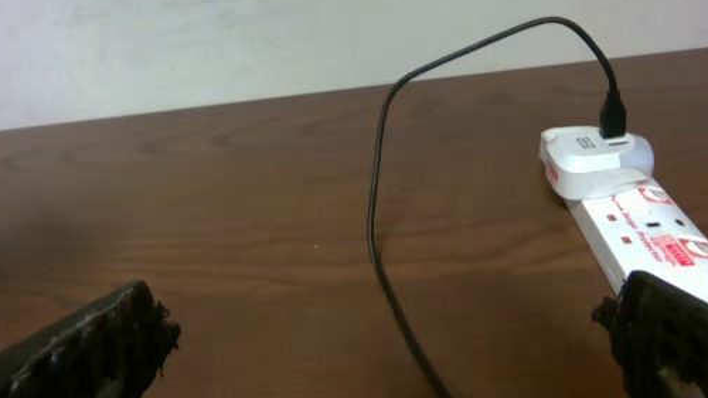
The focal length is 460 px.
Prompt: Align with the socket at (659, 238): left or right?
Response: right

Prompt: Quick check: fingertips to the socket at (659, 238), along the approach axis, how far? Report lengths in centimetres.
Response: around 17.2 centimetres

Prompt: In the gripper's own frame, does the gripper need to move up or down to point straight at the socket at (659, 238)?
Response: down

